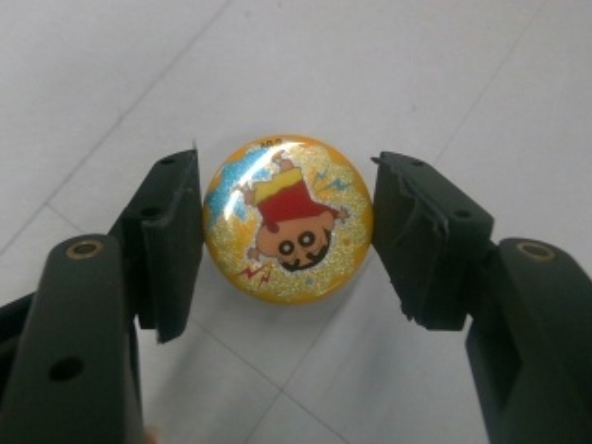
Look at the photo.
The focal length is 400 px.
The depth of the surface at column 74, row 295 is 0.06 metres.
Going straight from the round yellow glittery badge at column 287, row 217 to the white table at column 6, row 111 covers 0.11 metres.
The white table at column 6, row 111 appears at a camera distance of 0.13 metres.
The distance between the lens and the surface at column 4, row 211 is 0.12 metres.
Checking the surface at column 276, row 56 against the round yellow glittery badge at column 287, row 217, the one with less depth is the round yellow glittery badge at column 287, row 217.
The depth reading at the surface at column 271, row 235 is 0.09 metres.
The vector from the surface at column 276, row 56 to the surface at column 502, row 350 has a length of 0.11 metres.
